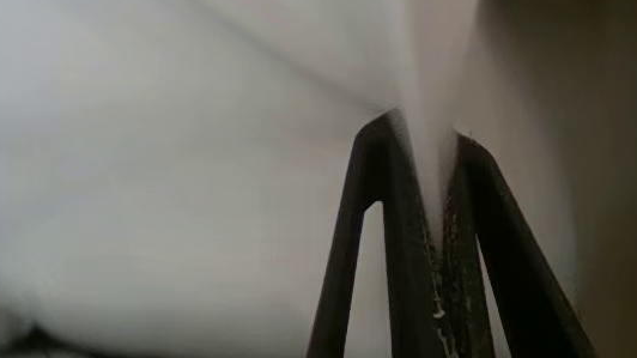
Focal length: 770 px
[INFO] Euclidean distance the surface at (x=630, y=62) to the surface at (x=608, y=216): 0.140 m
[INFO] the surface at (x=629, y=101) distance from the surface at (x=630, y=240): 0.129 m
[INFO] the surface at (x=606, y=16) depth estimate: 0.660 m
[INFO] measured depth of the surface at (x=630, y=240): 0.700 m
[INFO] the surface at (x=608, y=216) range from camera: 0.699 m
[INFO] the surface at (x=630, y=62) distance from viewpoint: 0.667 m
